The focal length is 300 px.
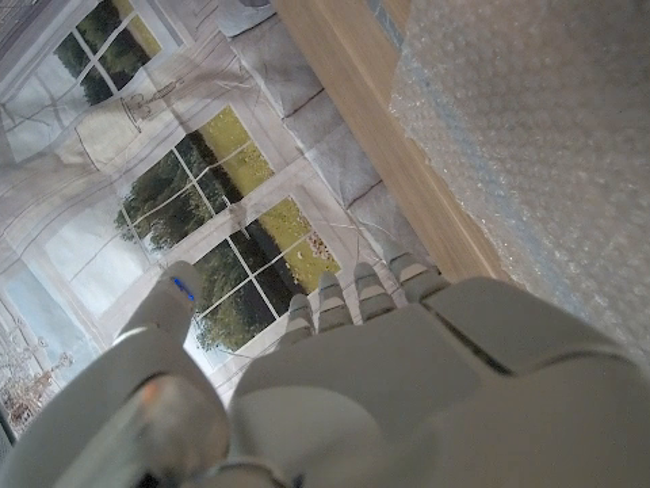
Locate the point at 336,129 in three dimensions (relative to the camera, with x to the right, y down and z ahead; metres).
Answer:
(0.017, -0.177, 0.517)

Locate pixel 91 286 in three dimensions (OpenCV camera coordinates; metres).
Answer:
(-0.403, 0.067, 0.480)

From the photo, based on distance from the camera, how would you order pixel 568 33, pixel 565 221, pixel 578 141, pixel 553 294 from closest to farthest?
pixel 568 33, pixel 578 141, pixel 565 221, pixel 553 294

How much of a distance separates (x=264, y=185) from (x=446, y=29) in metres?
0.353

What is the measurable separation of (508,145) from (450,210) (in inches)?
5.45

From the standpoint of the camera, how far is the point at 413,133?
314 millimetres

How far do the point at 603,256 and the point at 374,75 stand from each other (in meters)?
0.245

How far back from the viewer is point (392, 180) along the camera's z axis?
1.525ft

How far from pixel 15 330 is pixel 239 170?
497mm

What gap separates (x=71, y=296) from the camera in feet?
1.593

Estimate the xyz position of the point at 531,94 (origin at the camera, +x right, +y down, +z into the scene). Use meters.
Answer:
(0.109, -0.073, 0.175)

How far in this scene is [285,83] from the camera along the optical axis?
529 millimetres

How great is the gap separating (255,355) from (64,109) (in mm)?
589

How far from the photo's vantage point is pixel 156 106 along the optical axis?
52.9 centimetres

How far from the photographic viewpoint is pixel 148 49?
0.560m

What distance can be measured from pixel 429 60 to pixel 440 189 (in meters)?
0.135

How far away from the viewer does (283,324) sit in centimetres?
44.9

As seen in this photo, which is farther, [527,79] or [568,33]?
[527,79]

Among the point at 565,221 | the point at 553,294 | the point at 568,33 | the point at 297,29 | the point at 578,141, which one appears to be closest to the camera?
the point at 568,33

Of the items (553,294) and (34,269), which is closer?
(553,294)

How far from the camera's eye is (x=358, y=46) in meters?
0.328

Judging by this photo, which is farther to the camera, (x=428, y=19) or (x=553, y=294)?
(x=553, y=294)

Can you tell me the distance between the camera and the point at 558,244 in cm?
22.1
